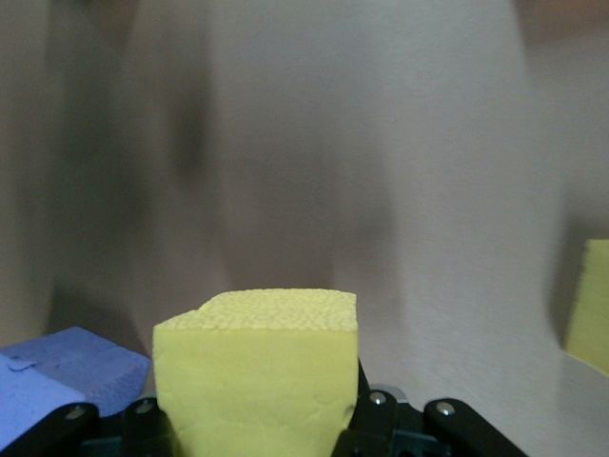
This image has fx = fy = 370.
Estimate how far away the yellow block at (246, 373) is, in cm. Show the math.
Actual size ≈ 5.6 cm
Edges: (155, 373), (357, 373)
Size in the image = 357 − 155 = 202 px
Depth = focal length × actual size / size in the image = 370 × 5.6 / 202 = 10.3 cm
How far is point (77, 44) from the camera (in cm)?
26.2
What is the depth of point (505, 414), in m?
0.202
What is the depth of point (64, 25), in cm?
26.4
